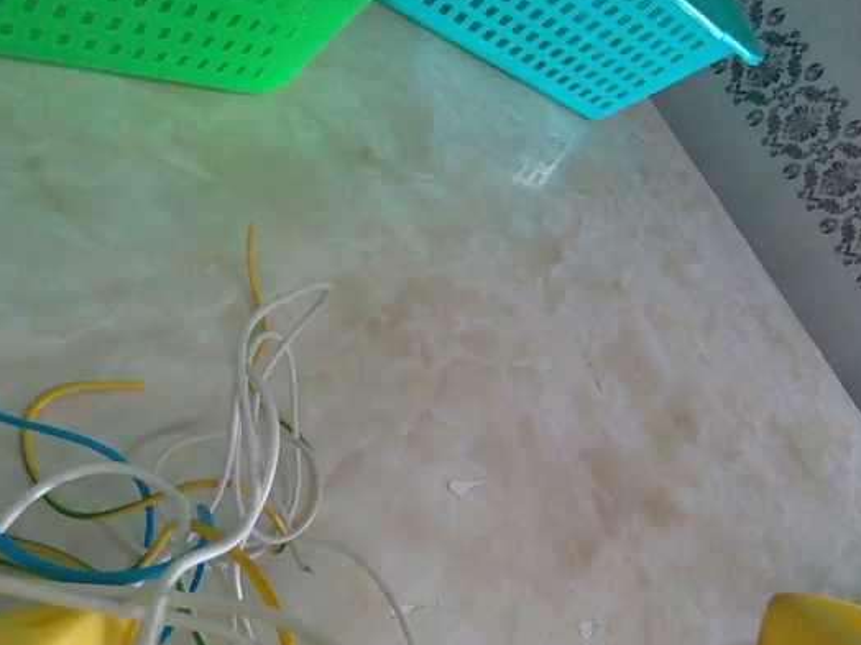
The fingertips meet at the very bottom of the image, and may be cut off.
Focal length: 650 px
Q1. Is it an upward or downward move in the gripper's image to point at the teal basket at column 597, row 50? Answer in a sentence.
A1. To line up on the teal basket at column 597, row 50, the camera view shows the gripper should go up.

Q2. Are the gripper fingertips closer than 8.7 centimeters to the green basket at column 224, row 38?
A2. no

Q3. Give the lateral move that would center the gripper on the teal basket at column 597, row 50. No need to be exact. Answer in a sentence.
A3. Laterally, the teal basket at column 597, row 50 lies away from the gripper tips by 8 centimeters right.

